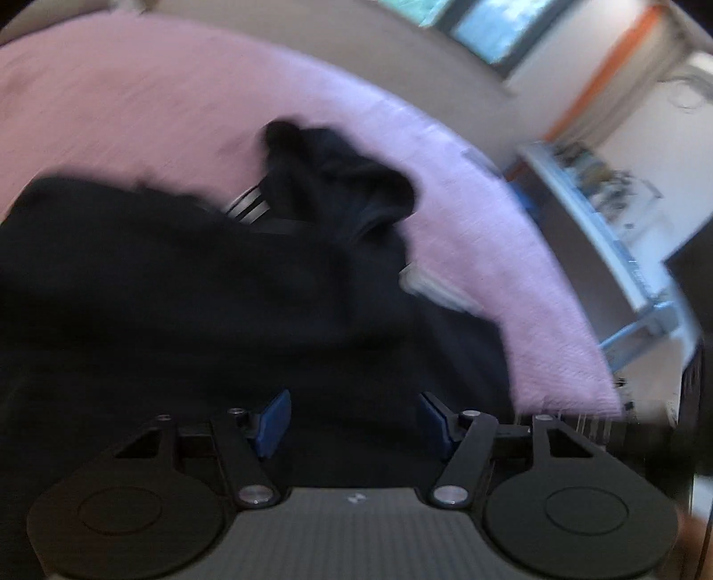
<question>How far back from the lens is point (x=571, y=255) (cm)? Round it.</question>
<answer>188 centimetres</answer>
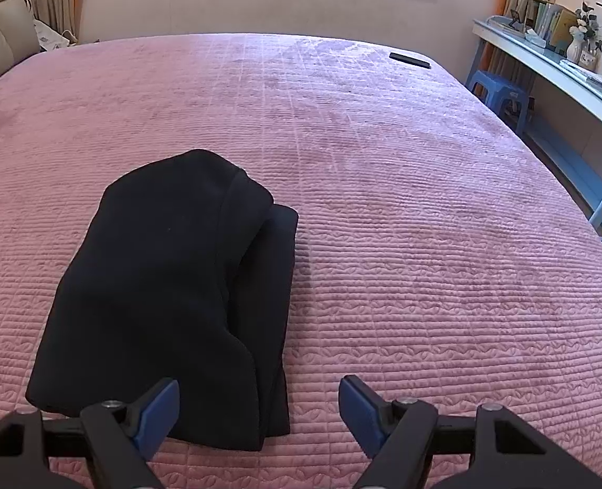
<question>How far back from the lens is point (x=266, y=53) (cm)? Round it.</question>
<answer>127 centimetres</answer>
